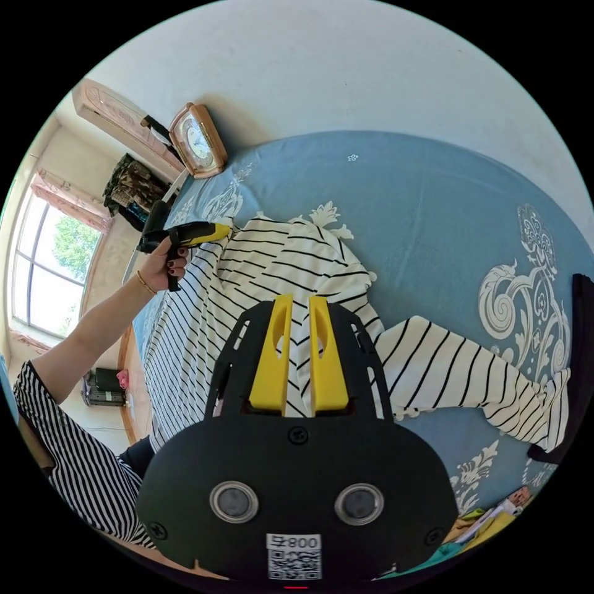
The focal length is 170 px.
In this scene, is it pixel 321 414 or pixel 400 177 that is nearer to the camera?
pixel 321 414

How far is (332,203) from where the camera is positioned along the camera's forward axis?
0.988 ft

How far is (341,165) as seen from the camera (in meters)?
0.32

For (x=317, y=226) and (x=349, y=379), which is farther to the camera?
(x=317, y=226)

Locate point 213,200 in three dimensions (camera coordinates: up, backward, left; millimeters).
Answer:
(403, -567, 343)

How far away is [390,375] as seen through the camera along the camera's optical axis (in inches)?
7.18

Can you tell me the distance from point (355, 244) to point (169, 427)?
69.4 centimetres

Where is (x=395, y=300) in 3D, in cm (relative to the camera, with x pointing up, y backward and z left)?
(0.3, -21.5, -13.2)

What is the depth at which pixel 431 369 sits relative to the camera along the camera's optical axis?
161mm

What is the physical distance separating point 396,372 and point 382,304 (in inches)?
3.63

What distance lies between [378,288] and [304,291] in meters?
0.11

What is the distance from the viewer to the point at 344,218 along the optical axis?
0.28 meters

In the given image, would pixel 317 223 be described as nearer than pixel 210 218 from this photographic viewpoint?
Yes

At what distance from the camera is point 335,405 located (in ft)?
0.19

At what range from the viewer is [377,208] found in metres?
0.26

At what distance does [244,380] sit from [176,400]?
51.4 cm

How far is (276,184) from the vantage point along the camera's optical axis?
0.40 meters

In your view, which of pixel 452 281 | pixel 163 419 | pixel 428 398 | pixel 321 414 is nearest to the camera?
pixel 321 414

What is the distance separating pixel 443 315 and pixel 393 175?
0.28m

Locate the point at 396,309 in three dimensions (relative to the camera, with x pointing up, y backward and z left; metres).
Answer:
(-0.010, -0.211, -0.131)

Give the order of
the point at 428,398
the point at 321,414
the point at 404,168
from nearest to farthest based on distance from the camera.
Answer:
1. the point at 321,414
2. the point at 428,398
3. the point at 404,168

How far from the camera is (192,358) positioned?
368mm

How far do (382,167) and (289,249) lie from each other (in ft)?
0.87
